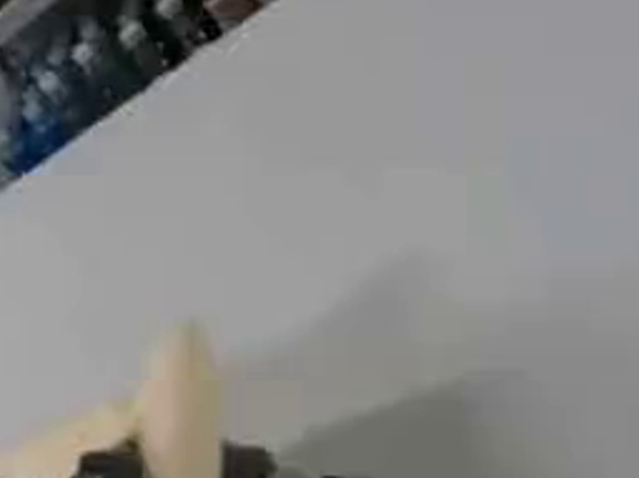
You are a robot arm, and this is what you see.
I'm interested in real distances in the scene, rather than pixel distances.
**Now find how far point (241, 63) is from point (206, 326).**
It's about 17.9 centimetres.

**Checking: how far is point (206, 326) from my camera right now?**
About 31.3 centimetres.

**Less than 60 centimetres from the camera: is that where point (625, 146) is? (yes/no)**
yes

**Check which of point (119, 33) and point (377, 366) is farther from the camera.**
My answer is point (119, 33).

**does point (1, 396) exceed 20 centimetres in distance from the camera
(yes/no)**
yes

